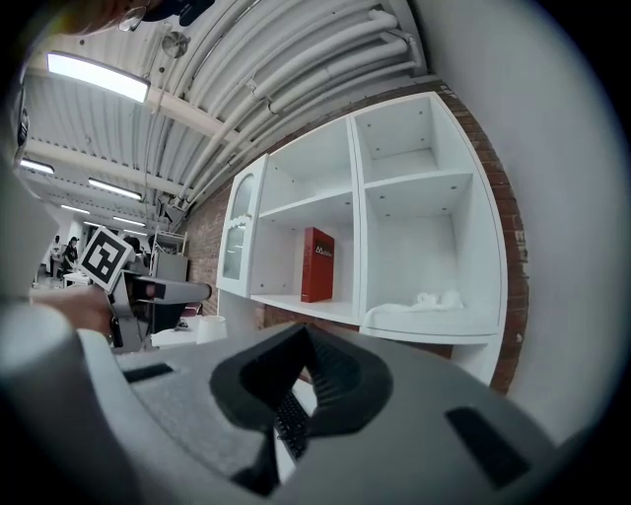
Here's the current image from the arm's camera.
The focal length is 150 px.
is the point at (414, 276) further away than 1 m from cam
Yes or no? No.
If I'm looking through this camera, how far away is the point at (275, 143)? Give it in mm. About 1188 mm.
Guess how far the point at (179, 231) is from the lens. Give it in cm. About 335.4 cm.
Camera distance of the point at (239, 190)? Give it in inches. About 28.0 in.
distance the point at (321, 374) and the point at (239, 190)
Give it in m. About 0.845 m.
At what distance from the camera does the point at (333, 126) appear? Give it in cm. About 44.9 cm.
